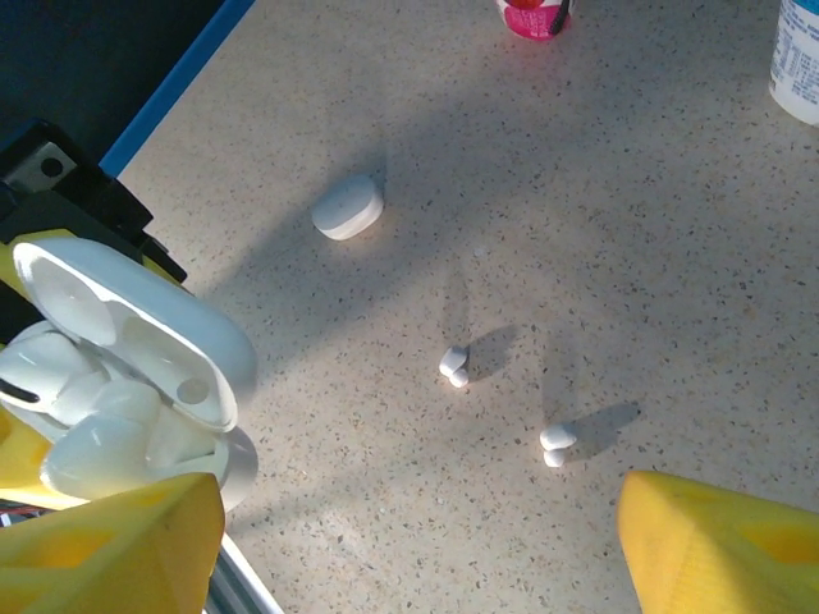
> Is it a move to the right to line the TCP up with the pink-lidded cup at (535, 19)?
yes
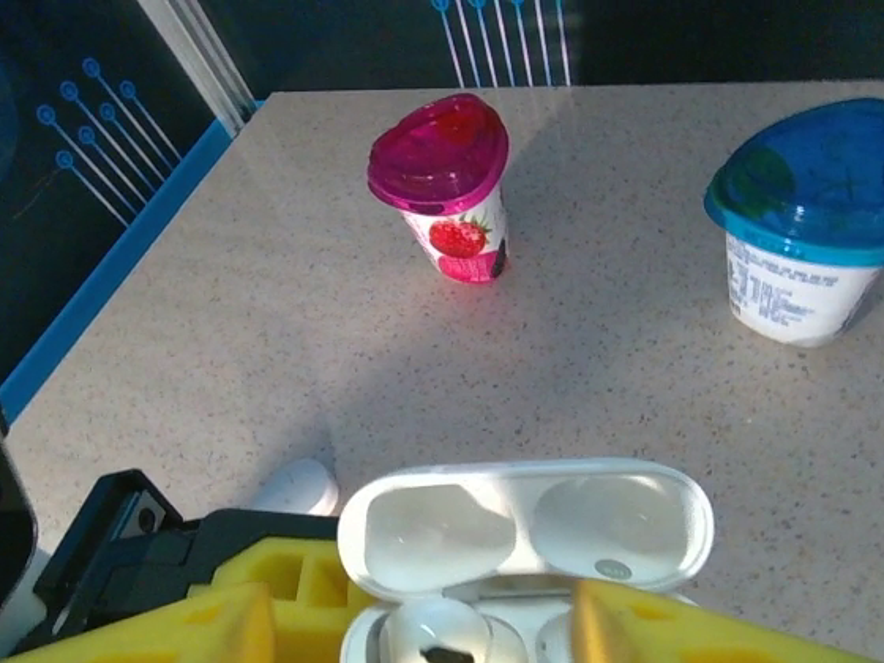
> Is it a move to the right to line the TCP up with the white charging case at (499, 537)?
yes
